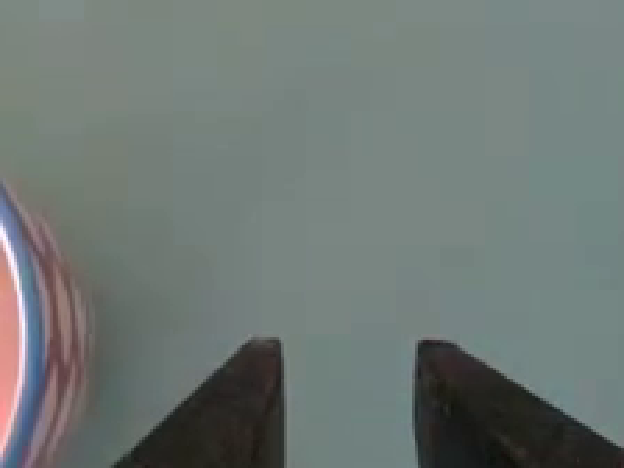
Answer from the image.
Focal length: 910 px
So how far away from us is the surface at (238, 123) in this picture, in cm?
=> 24
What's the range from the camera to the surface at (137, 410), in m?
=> 0.23
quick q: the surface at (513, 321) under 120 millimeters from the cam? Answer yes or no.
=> no
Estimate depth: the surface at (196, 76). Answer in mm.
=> 238
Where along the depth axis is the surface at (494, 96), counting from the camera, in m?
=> 0.24
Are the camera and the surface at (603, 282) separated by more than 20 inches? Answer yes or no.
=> no
